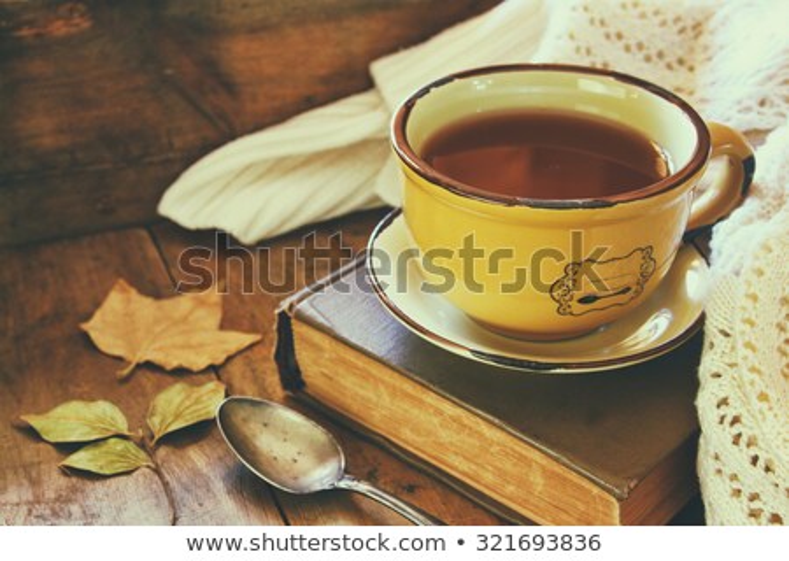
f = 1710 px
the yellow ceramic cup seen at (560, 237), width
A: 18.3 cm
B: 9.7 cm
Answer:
B
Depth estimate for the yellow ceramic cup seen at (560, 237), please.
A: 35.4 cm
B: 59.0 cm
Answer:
B
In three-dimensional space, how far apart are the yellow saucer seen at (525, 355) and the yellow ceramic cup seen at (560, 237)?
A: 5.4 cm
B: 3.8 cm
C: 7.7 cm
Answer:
A
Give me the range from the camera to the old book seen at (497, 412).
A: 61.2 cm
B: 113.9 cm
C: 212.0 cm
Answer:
A
